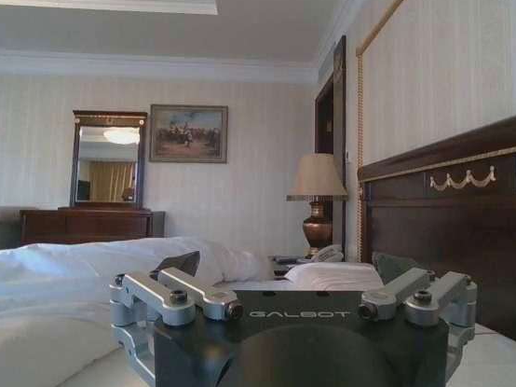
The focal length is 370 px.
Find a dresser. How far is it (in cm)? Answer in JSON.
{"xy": [63, 226], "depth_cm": 305.3}
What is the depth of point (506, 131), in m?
0.887
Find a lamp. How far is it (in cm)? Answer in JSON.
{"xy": [318, 184], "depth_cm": 230.6}
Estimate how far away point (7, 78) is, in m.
3.537
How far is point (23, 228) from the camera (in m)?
3.037
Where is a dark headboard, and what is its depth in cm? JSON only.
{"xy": [502, 232], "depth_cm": 89.5}
